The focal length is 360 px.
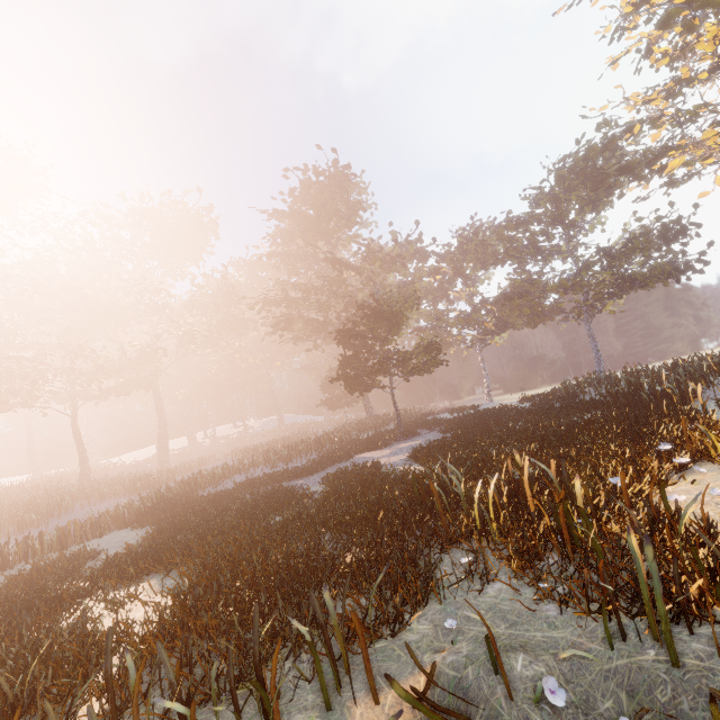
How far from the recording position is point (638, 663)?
3.23 metres

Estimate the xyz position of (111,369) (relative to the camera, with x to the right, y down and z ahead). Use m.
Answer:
(-25.69, 0.99, 37.28)

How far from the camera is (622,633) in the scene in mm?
3467

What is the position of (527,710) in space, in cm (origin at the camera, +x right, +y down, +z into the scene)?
(143, 299, 307)

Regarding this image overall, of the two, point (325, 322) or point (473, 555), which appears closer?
point (473, 555)

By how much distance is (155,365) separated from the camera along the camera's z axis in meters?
45.8

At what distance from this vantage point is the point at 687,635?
3.32 meters

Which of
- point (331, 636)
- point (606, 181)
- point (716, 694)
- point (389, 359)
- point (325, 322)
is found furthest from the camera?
point (325, 322)

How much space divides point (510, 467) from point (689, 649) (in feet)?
14.5

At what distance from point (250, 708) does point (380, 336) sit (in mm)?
18030

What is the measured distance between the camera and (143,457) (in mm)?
70875

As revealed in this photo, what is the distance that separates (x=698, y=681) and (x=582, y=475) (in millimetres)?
4908

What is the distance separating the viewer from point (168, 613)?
5957 millimetres

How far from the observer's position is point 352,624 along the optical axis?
4.24 m

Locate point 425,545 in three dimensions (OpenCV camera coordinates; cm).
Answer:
(120, 336, 654)

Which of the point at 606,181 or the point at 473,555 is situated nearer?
the point at 473,555

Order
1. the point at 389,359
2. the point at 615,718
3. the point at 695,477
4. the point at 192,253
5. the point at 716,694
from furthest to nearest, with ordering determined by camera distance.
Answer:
the point at 192,253, the point at 389,359, the point at 695,477, the point at 615,718, the point at 716,694

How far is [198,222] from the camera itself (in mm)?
50312

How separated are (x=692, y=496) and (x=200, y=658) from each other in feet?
25.9

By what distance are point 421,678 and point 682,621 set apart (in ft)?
8.61

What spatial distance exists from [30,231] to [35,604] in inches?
2086

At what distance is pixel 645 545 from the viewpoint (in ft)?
11.1

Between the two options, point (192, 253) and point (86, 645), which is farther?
point (192, 253)
